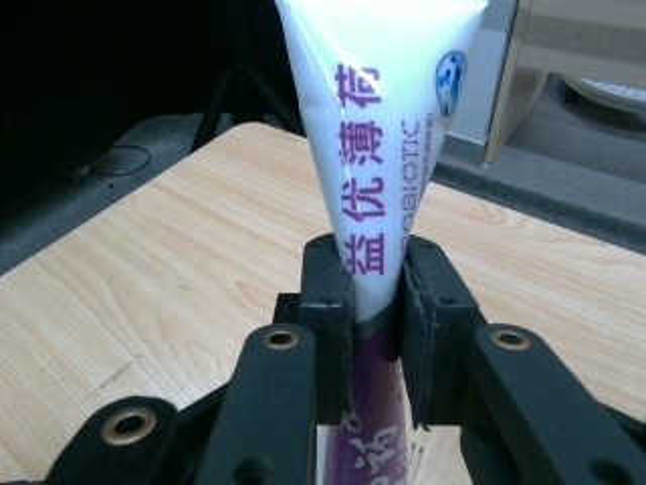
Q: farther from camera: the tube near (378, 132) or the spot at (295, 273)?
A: spot at (295, 273)
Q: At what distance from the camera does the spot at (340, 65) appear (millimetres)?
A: 71
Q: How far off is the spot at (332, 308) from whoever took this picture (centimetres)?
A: 7.5
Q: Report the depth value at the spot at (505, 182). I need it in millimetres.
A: 1311
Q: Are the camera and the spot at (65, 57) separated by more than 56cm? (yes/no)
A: Yes
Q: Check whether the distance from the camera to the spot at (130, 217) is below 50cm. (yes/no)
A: Yes
